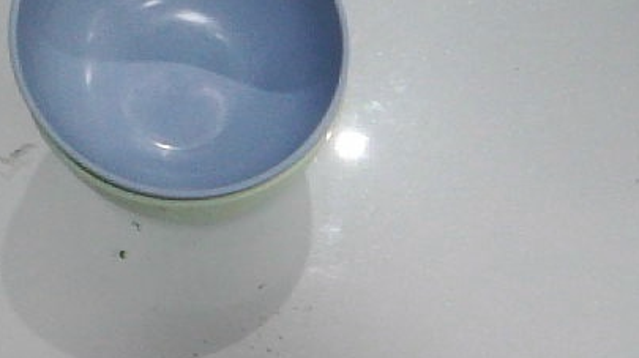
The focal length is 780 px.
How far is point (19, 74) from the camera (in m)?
0.299
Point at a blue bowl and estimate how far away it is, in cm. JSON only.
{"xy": [180, 54], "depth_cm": 36.8}
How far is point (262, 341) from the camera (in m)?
0.338
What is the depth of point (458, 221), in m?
0.362
